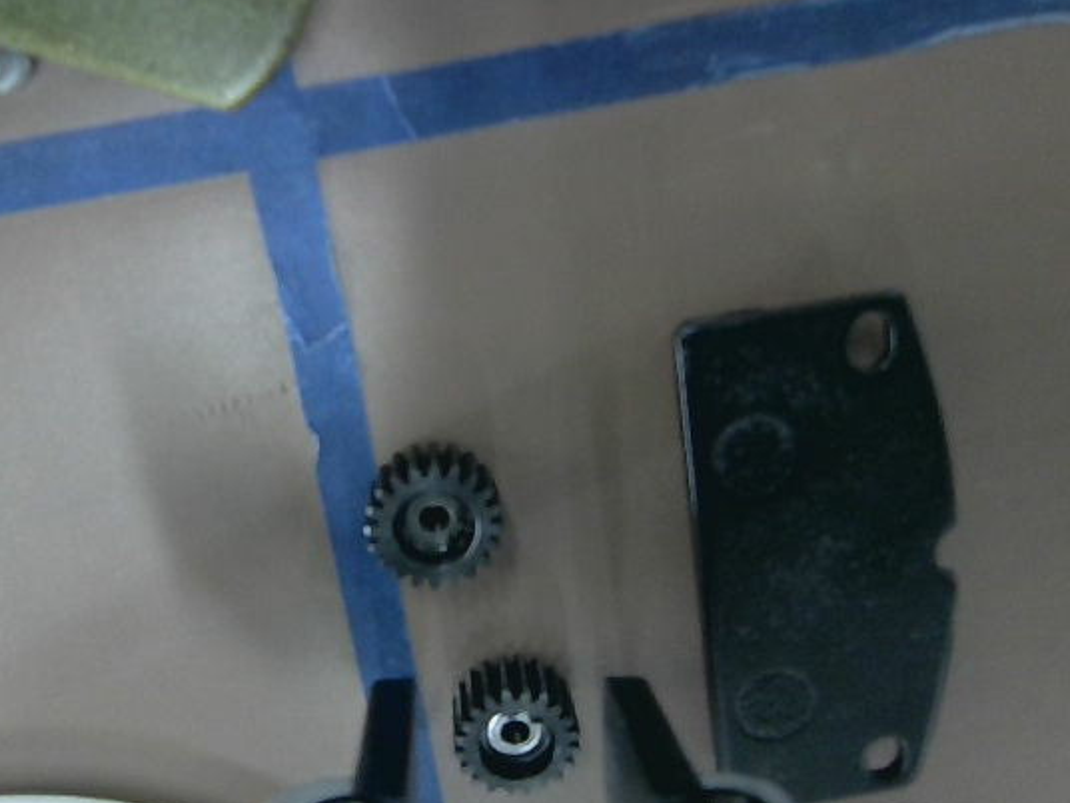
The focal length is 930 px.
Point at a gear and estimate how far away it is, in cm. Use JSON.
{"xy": [434, 514], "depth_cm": 14.8}
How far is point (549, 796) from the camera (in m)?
0.173
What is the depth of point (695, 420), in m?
0.141
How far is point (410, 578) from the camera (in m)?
0.148
